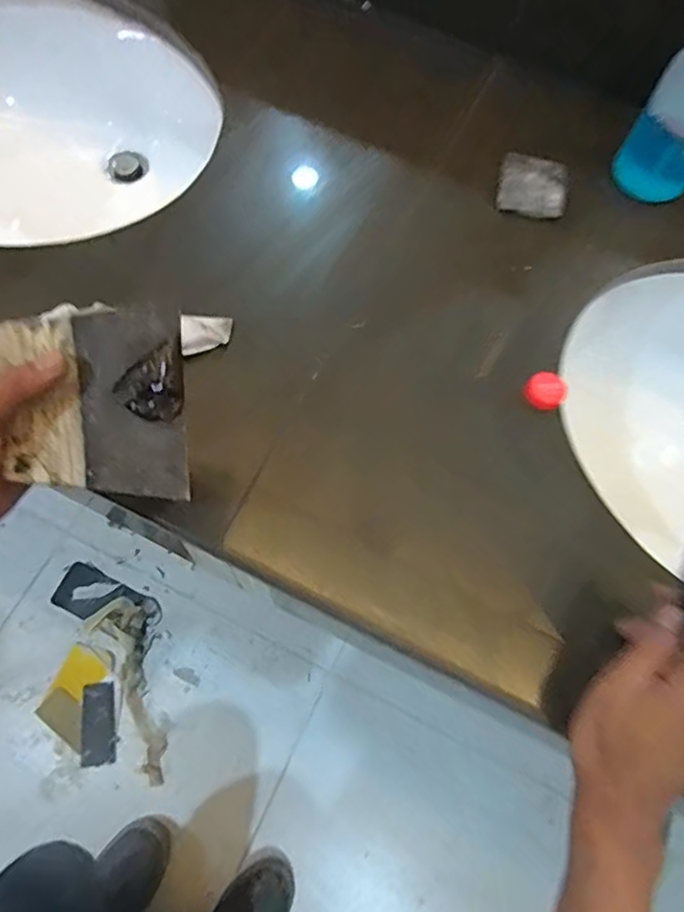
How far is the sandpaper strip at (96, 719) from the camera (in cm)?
109.9
